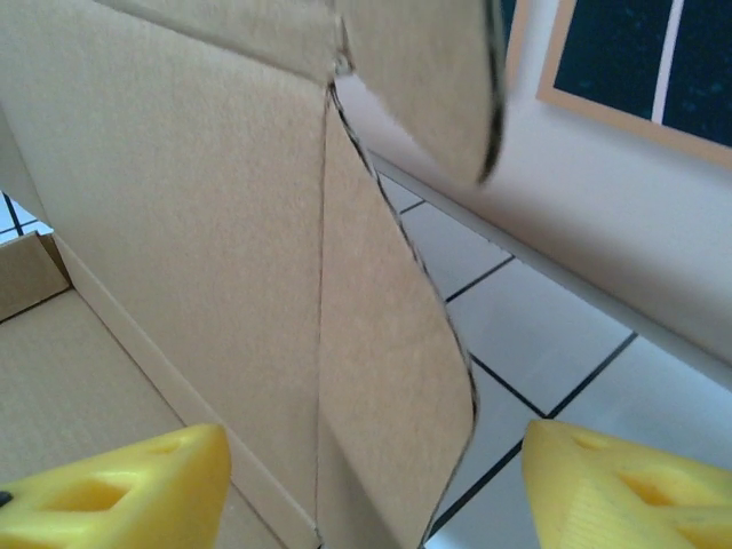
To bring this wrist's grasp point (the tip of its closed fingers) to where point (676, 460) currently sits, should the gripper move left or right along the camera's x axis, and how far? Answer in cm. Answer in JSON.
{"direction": "right", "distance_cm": 4.7}

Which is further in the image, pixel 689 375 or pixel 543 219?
pixel 543 219

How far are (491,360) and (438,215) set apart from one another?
153 millimetres

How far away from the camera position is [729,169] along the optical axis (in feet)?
0.818

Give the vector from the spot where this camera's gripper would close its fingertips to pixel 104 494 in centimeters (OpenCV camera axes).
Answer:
(-4.4, 0.0, -2.1)

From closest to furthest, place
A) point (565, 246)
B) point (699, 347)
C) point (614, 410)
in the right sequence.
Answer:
point (614, 410) → point (699, 347) → point (565, 246)

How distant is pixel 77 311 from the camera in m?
0.317

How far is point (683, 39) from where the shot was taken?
24.2cm

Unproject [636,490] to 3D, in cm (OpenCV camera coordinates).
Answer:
(4.2, 3.3, 6.9)

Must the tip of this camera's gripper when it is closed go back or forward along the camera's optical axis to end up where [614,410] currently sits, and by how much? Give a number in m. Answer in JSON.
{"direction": "forward", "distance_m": 0.162}

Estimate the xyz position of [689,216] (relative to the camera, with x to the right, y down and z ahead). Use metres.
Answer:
(0.199, -0.038, 0.275)

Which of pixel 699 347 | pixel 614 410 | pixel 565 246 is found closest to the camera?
pixel 614 410

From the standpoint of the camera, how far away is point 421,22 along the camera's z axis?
0.073m

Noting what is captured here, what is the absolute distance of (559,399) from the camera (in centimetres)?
26.1

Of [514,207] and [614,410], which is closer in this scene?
[614,410]

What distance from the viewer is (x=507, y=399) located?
10.28 inches

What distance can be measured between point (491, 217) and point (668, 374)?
7.30 inches

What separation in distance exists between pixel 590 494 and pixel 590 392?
0.741 feet

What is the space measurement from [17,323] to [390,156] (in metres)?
0.349

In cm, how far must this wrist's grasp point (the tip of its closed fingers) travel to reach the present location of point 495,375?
19.7

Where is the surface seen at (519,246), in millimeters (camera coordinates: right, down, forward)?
(125, -27, 366)

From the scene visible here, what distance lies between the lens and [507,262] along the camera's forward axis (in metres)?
0.346

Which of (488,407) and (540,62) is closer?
(488,407)

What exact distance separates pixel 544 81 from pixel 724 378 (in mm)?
222

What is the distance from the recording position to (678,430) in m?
0.245

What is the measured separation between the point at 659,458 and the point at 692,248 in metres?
0.267

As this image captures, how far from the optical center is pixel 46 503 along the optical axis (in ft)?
0.205
